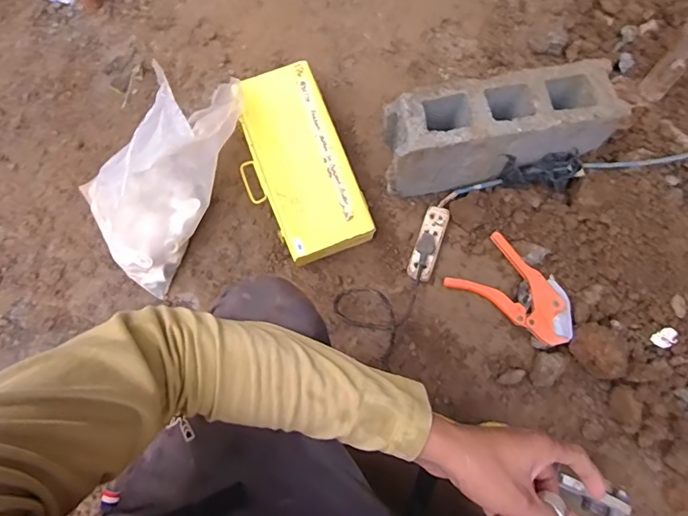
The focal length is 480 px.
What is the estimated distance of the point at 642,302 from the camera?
0.802 m

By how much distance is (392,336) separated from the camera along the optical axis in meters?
0.864

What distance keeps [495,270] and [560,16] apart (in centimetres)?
57.9

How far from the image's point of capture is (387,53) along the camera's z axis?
1.026 metres

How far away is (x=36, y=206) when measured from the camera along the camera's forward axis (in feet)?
3.228

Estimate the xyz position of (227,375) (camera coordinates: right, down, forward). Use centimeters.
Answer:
(-9.0, 9.0, 36.8)

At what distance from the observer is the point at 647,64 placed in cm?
91.1

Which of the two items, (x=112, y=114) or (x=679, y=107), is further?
(x=112, y=114)

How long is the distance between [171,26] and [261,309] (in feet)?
2.934

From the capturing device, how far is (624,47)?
0.965 m

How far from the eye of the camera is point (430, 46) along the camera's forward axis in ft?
3.383

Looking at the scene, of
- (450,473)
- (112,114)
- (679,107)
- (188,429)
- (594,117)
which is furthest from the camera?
(112,114)

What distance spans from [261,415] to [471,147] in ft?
1.931

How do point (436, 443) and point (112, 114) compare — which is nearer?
point (436, 443)

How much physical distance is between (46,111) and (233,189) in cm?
47.4

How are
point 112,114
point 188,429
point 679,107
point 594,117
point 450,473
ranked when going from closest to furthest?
point 450,473
point 188,429
point 594,117
point 679,107
point 112,114

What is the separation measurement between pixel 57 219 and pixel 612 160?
1089 millimetres

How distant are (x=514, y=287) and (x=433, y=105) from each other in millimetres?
350

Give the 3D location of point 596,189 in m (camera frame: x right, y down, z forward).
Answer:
(0.452, -0.123, 0.853)

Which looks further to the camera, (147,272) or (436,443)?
(147,272)

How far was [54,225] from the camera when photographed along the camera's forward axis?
973mm

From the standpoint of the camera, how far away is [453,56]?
103.8 centimetres

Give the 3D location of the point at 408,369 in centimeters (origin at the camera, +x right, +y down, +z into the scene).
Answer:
(11.6, 20.1, 85.7)
